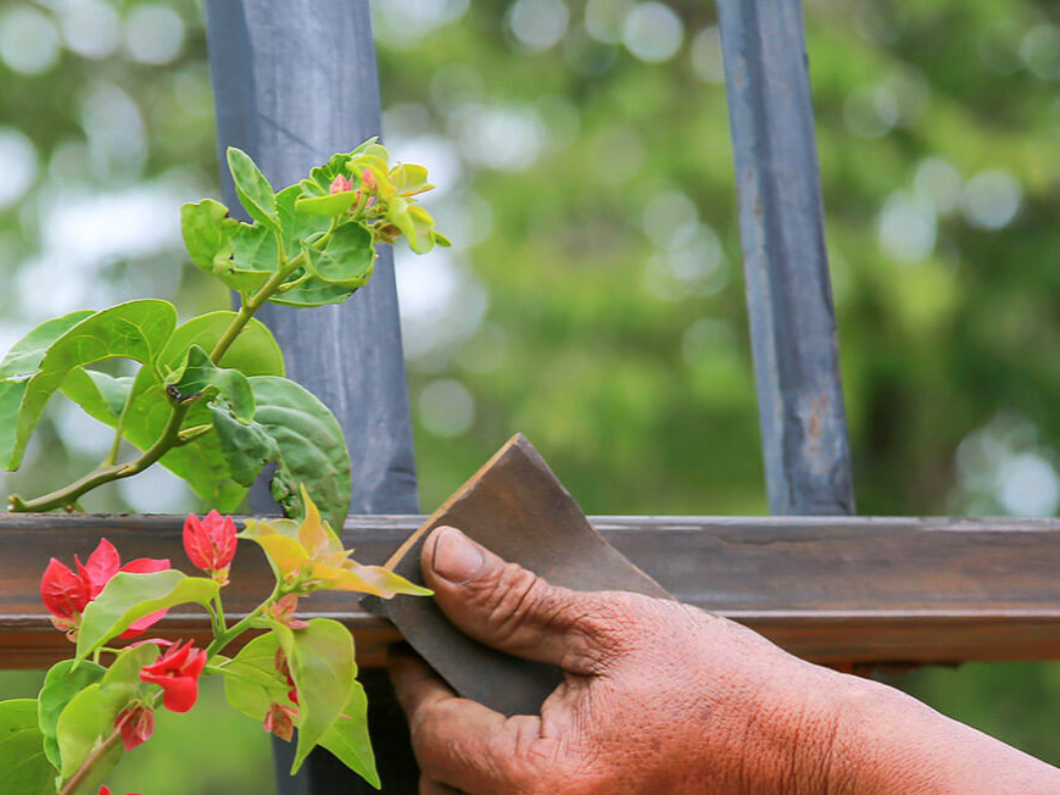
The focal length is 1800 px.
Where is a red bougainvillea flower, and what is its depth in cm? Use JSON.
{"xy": [90, 585], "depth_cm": 43.1}
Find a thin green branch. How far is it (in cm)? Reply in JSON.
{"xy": [171, 421], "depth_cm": 46.8}
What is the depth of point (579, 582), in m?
0.533
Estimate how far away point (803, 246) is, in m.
0.630
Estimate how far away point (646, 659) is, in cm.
51.8
